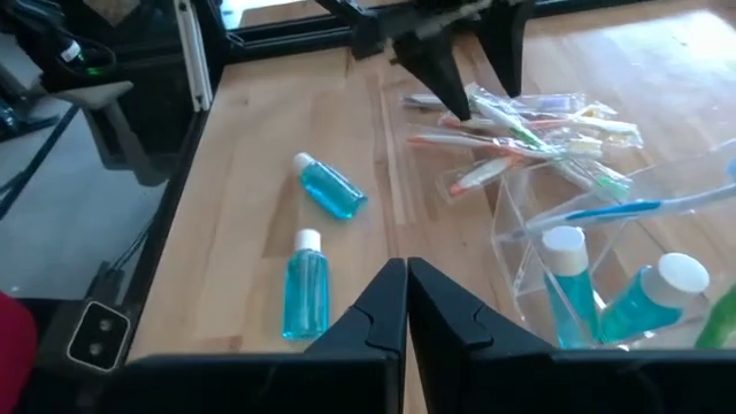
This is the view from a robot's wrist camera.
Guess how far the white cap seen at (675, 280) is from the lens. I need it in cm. Approx. 18.5 cm
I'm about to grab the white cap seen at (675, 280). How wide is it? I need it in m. Approx. 0.029 m
